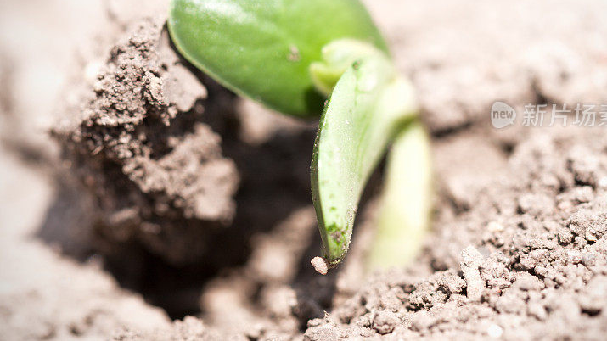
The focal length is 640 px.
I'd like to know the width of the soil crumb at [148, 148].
15 mm
